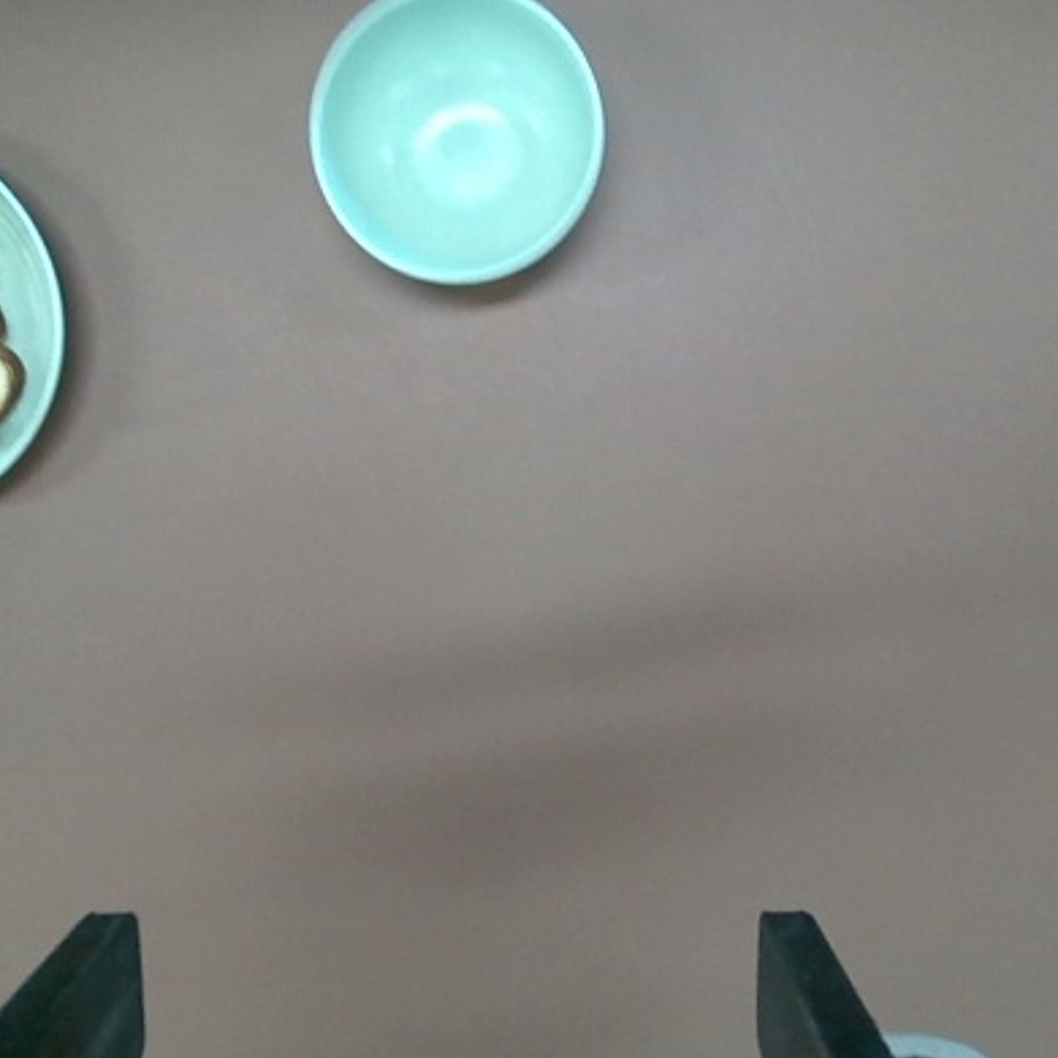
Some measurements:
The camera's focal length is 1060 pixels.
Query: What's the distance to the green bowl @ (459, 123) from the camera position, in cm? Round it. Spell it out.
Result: Fifty-two centimetres
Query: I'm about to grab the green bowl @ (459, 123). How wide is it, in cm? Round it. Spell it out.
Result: Fourteen centimetres
